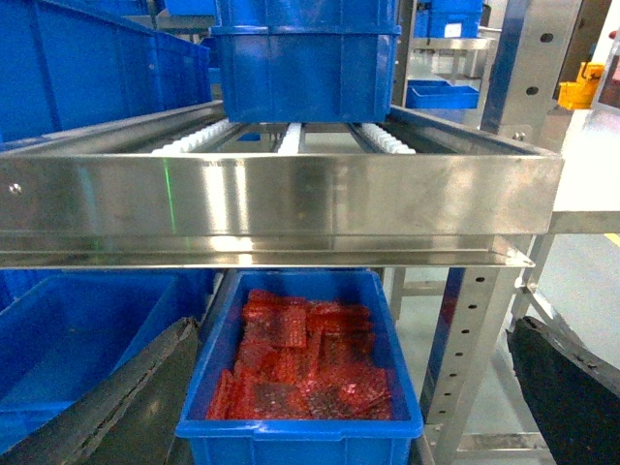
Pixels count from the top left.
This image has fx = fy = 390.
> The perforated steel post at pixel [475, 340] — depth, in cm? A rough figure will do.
59 cm
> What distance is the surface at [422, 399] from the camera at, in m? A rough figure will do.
0.72 m
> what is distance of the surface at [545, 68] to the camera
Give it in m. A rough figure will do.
0.40 m
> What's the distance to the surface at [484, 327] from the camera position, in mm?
581 mm
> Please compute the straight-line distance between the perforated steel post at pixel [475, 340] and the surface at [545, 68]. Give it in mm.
387 mm
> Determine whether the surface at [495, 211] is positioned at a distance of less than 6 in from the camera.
No
